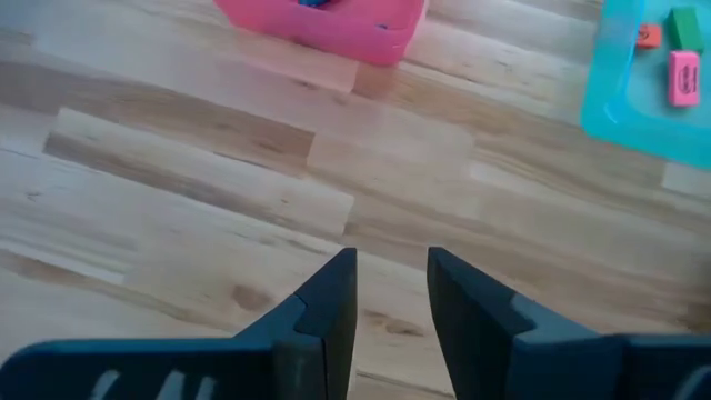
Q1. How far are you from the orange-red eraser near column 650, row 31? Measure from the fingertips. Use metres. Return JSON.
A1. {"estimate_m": 0.375}

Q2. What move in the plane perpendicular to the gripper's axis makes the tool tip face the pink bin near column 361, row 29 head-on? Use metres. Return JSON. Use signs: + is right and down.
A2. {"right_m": -0.012, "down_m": -0.082}

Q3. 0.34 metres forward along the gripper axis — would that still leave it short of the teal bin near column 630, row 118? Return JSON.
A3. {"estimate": false}

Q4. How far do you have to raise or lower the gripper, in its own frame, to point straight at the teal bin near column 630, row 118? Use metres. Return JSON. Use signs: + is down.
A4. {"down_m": -0.020}

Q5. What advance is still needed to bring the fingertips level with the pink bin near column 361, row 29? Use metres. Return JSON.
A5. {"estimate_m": 0.208}

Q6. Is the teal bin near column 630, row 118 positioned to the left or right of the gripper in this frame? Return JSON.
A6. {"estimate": "right"}

